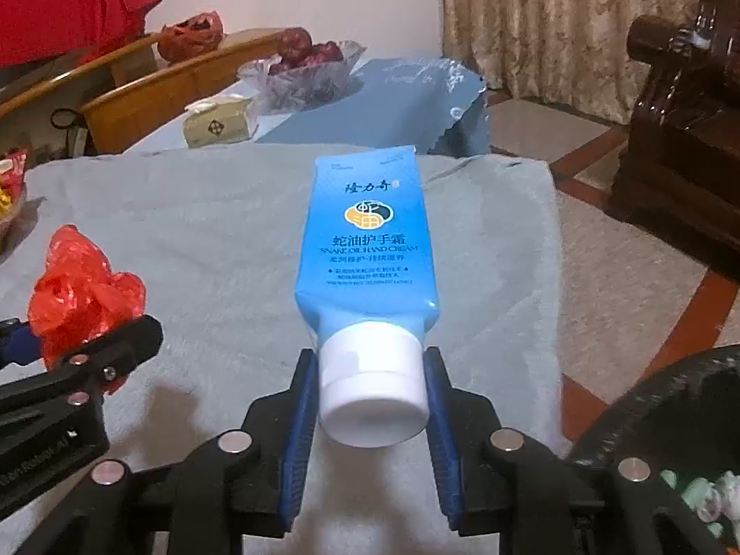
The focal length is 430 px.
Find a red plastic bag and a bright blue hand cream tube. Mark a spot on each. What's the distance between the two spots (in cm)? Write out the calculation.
Red plastic bag: at (79, 299), depth ≈ 14.0 cm
Bright blue hand cream tube: at (366, 296), depth ≈ 13.3 cm
Offset in the image plane ≈ 11.3 cm
Depth offset = 14.0 − 13.3 = 0.7 cm
Total distance = √(offset in the image plane² + depth offset²) = √(11.3² + 0.7²) = 11.3 cm
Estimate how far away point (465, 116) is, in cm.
100.4
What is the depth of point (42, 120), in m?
1.256
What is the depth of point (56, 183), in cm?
72.3
